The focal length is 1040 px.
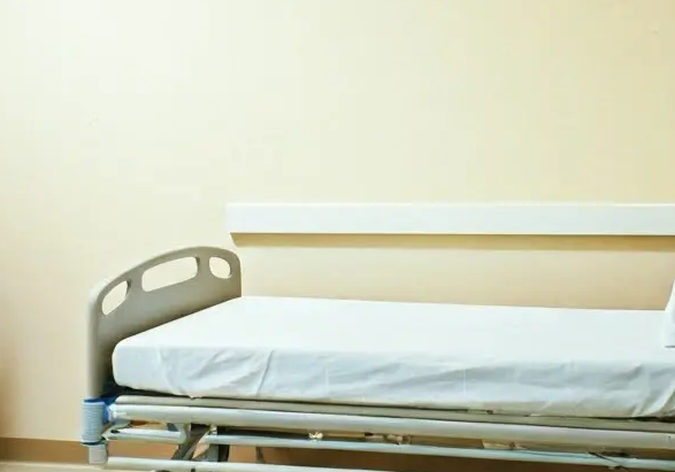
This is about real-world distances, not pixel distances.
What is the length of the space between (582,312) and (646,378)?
67cm

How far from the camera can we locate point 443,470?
3597 mm

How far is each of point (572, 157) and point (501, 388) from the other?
1.09m

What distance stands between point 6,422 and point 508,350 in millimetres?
2123

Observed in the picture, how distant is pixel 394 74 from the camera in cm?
353

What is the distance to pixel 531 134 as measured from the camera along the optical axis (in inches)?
135

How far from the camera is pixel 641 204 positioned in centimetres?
330

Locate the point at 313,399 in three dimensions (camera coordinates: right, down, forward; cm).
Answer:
(-6, 41, 272)

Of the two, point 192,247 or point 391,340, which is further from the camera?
point 192,247

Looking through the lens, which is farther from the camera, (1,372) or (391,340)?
(1,372)

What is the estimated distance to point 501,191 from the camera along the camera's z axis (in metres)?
3.47

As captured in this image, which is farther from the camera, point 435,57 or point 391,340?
point 435,57

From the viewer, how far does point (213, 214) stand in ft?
12.2

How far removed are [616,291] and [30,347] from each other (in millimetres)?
2104

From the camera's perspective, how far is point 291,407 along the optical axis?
9.12 ft

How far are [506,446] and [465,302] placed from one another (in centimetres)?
51

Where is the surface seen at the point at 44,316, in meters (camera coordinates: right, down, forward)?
(-1.06, 0.28, 3.88)

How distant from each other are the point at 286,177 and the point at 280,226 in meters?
0.17

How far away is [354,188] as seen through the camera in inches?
141

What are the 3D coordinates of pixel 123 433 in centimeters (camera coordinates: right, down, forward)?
(-57, 52, 287)

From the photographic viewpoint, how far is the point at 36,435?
3.92m
